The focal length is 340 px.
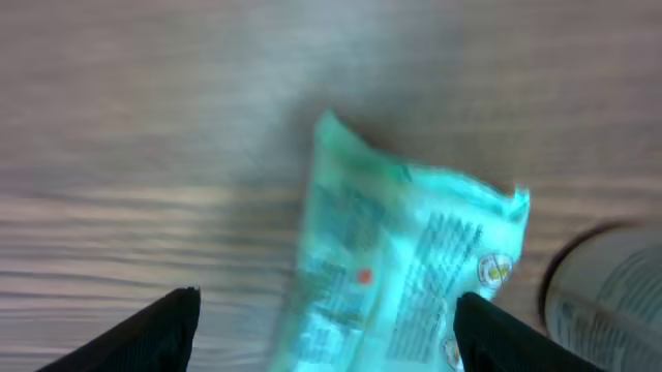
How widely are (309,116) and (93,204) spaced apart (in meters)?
0.095

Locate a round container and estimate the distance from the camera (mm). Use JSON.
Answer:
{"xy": [612, 301], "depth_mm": 111}

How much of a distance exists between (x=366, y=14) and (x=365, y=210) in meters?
0.073

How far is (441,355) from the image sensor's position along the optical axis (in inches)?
5.61

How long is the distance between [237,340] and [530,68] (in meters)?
0.163

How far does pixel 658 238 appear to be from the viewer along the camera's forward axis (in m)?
0.126

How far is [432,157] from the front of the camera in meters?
0.132

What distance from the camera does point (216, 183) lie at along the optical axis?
5.26 inches

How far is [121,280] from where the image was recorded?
14.1 cm

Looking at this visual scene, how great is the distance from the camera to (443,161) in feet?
0.433

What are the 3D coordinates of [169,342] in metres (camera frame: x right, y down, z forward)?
(-0.038, 0.038, 0.080)

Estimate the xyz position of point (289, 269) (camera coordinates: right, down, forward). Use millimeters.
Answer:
(-16, 35, 140)

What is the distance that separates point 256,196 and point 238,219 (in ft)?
0.040

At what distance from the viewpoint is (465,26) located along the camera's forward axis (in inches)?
4.85

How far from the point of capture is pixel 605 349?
110 mm
